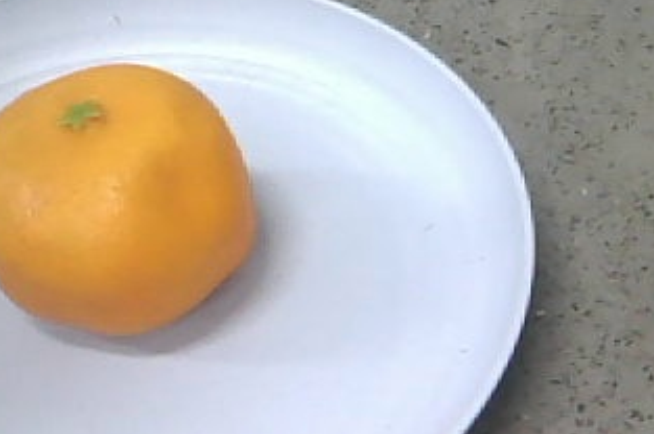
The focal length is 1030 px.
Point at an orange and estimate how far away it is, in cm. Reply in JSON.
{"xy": [109, 203], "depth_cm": 25.2}
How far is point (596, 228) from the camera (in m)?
0.328
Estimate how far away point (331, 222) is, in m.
0.322
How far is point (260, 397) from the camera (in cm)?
28.3
